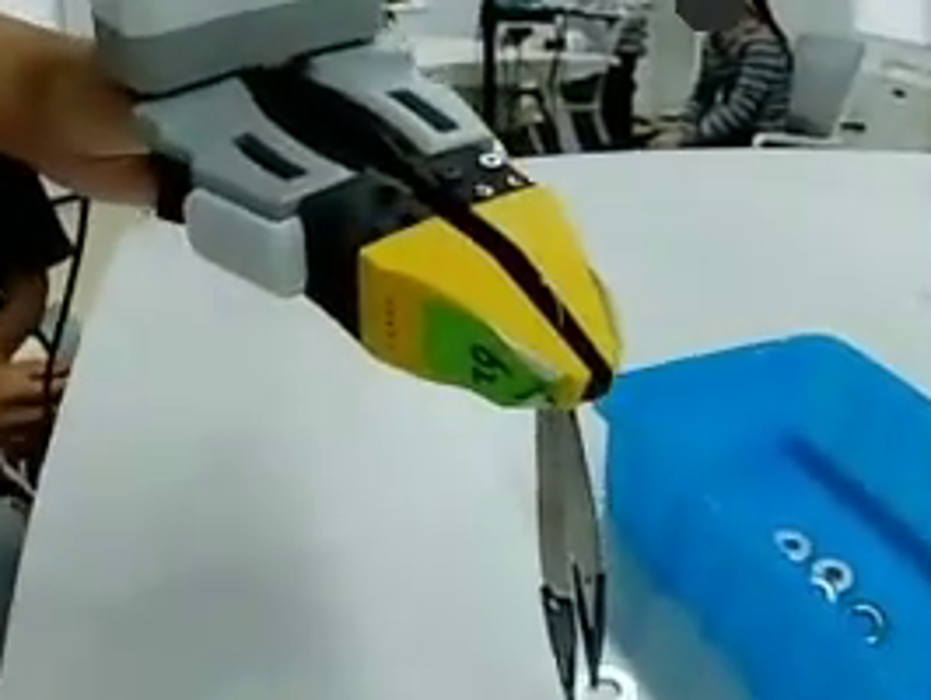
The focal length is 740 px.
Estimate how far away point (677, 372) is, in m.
0.265
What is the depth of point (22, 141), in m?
0.196
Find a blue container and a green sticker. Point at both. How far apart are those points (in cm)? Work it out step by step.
Blue container: pixel (778, 460), depth ≈ 30.0 cm
Green sticker: pixel (467, 355), depth ≈ 14.0 cm
Gap in the image plane ≈ 13.3 cm
Depth gap = 30.0 − 14.0 = 16.0 cm
Distance = √(gap in the image plane² + depth gap²) = √(13.3² + 16.0²) = 20.8 cm
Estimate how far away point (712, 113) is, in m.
1.964
